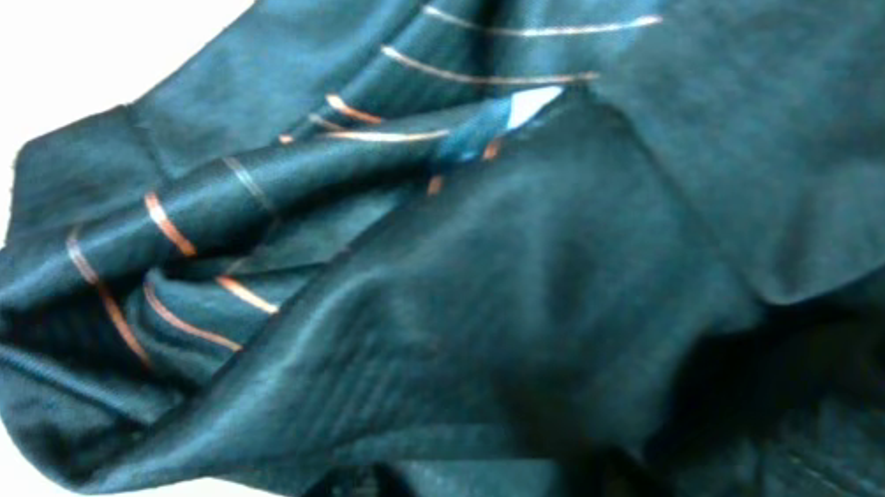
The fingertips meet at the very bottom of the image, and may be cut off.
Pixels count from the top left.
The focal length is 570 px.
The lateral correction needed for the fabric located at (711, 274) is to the right.
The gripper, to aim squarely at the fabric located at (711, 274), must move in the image up.
